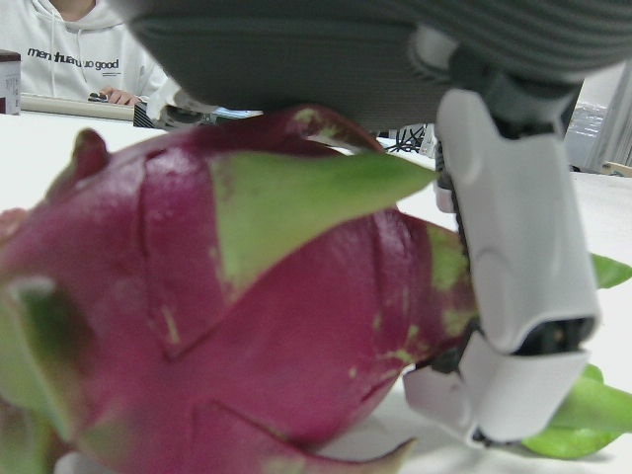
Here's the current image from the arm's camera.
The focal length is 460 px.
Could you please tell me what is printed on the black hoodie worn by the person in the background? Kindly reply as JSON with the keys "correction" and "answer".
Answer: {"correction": "The hoodie is white, not black.", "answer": "It has dark lettering across the chest, ending in the word 'good'."}
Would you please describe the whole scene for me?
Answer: A large dragon fruit fills much of the close-up view, with white and dark grey gripper parts above it and to its right. Some bright green items lie on the white surface at the lower right. In the background, a person is partly visible at the upper left, with their face out of frame.
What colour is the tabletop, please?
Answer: It is white.
how far away is the surface at (x=573, y=316) from the dragon fruit at (x=246, y=315)
Answer: 5.8 cm.
Let me know the depth of the dragon fruit at (x=246, y=315).
Answer: 8.7 cm.
